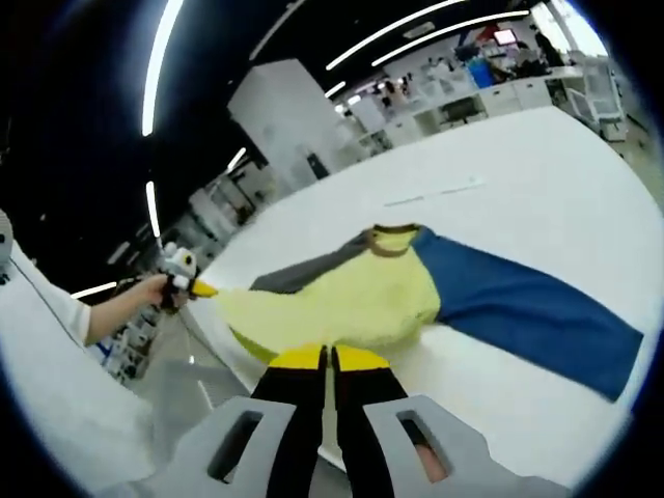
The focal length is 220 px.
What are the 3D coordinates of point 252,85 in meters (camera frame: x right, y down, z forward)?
(-1.141, -2.445, 2.489)

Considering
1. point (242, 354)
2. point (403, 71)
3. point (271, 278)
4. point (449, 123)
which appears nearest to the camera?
point (242, 354)

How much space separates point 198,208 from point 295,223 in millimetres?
4924

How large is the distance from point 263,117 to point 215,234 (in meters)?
3.306

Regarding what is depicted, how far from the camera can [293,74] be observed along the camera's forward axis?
2.679 m

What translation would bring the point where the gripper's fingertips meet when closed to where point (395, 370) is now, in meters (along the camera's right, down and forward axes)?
(0.073, 0.098, 0.110)

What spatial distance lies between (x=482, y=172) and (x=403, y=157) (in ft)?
1.631

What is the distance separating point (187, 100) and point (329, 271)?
3773 millimetres

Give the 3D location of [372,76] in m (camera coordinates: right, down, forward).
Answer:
(1.118, -4.391, 4.262)

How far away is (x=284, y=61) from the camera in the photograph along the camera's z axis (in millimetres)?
2592

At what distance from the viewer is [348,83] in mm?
4353

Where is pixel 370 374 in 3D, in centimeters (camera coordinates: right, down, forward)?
(1.7, 5.1, 7.9)

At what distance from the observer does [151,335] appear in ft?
11.908

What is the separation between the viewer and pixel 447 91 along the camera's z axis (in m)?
1.576

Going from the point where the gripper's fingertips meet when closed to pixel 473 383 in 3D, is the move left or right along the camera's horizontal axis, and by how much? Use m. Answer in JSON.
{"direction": "right", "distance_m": 0.142}

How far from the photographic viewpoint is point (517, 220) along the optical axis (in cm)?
27.0

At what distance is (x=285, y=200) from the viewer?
5.702ft

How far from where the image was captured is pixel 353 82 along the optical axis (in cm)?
433.7

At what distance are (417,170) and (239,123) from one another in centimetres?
361.2

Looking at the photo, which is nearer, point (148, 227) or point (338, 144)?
point (338, 144)

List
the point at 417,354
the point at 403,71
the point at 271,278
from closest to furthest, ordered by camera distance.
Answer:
the point at 417,354, the point at 271,278, the point at 403,71

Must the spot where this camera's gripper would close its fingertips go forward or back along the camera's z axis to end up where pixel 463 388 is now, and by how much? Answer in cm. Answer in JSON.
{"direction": "forward", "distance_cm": 3.9}

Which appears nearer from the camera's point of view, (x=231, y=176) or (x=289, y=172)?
(x=289, y=172)

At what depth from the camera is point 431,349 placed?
0.232m

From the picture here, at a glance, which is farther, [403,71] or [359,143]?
[403,71]

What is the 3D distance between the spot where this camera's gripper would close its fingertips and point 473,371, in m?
0.172

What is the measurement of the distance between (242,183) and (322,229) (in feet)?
14.845
